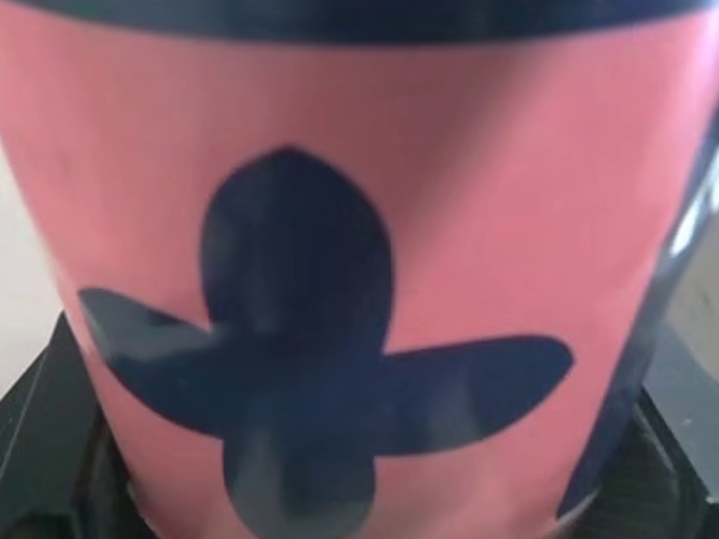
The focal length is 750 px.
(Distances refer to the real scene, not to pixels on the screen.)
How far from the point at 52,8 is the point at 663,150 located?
0.044 metres

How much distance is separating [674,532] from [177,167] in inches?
1.92

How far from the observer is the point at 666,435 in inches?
2.56

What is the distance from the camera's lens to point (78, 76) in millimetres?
49

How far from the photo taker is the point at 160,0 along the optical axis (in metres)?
0.045

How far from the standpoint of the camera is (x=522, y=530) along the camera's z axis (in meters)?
0.064

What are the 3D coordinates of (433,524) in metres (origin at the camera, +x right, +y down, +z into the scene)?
(0.006, 0.020, 0.059)

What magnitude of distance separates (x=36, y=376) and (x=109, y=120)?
28mm

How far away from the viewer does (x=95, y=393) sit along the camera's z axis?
0.063 meters

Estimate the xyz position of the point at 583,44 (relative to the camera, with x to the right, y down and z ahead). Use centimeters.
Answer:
(1.4, -1.4, 4.8)

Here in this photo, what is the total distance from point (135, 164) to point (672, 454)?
0.049m

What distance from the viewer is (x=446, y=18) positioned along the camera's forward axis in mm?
45

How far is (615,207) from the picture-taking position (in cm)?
5.7

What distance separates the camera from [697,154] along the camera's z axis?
6.2 cm

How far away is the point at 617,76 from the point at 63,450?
1.97 inches

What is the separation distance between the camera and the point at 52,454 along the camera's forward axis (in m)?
0.060

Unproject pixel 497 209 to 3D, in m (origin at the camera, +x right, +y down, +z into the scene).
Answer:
(0.009, -0.004, 0.054)
